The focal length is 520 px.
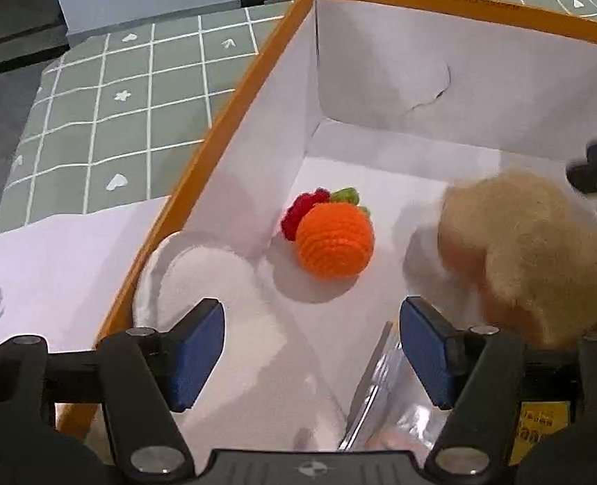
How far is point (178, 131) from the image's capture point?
37.4 cm

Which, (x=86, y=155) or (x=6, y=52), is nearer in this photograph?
(x=86, y=155)

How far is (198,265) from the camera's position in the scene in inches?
7.07

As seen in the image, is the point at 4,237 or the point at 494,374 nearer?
the point at 494,374

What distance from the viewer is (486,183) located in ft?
0.892

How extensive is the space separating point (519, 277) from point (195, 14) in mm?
1861

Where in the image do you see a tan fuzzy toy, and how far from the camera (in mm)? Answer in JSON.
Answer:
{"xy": [531, 249], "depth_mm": 237}

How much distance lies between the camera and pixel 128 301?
159mm

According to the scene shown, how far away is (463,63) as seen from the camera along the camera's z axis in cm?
29.3

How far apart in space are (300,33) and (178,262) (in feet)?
0.549

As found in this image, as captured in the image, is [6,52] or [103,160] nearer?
[103,160]

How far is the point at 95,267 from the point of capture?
305mm

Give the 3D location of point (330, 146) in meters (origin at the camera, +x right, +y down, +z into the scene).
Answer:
(0.021, -0.064, 0.345)

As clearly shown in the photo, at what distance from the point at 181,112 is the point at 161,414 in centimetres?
34.3

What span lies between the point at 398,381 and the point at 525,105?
19.4cm

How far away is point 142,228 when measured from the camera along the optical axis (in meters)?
0.322

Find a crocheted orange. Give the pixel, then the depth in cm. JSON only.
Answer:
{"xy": [333, 240], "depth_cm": 26.3}

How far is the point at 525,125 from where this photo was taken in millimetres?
311

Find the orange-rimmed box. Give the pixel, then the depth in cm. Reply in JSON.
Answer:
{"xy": [480, 2], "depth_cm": 26.0}

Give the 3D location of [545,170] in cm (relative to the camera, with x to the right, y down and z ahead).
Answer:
(16.5, -4.5, 31.9)
